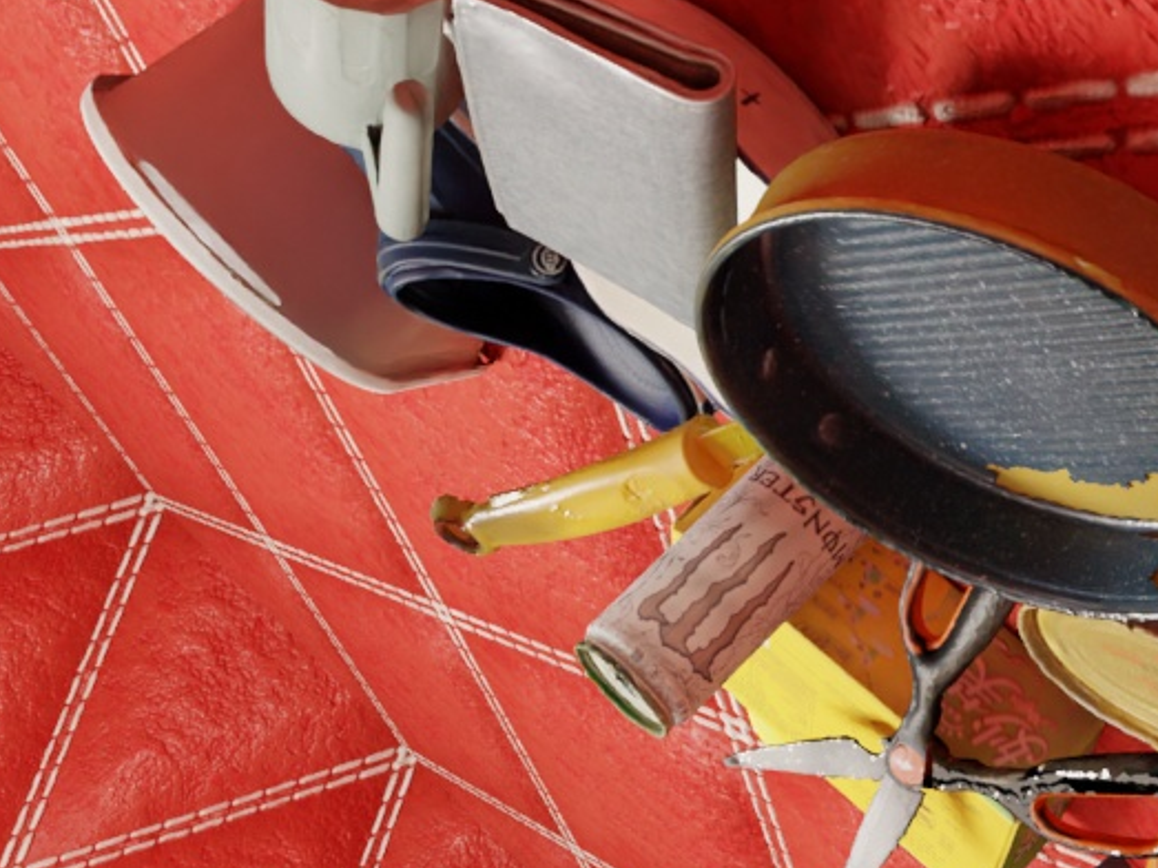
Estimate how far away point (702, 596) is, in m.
0.841
